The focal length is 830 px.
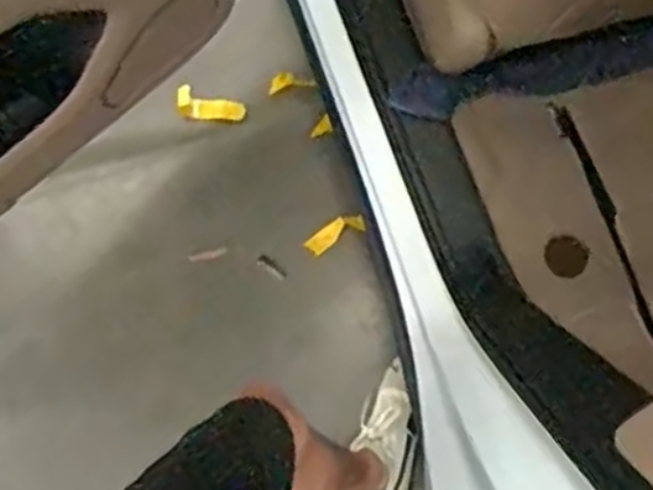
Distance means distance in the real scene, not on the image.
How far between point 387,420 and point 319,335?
0.231 metres

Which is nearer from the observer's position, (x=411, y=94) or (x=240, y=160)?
(x=411, y=94)

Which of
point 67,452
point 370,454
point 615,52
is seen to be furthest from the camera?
point 67,452

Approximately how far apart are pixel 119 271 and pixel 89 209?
0.122 metres

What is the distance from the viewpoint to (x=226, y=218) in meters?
1.538

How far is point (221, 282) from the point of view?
5.041 ft

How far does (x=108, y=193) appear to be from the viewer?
4.999 ft

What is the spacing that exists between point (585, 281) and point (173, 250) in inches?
29.38

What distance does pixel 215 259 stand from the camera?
153.5cm

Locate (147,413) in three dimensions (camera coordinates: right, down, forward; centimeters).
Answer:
(-31.4, 29.9, 151.0)

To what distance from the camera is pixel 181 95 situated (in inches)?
61.05

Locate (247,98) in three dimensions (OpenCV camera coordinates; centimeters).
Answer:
(-14.5, -27.5, 156.0)

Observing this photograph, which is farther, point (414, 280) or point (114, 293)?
point (114, 293)

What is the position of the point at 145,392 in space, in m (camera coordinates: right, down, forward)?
(-0.319, 0.262, 1.515)

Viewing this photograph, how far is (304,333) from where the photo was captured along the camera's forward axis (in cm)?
151.7

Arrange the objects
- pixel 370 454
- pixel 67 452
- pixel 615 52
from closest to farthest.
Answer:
pixel 615 52 → pixel 370 454 → pixel 67 452

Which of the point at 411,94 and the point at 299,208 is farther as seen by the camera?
the point at 299,208

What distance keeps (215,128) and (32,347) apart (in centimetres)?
50.2

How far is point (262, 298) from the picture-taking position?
1526 mm

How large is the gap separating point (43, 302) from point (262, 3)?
0.660m

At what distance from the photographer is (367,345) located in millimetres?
1491

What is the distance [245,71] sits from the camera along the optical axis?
1554 mm

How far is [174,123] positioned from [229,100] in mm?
108
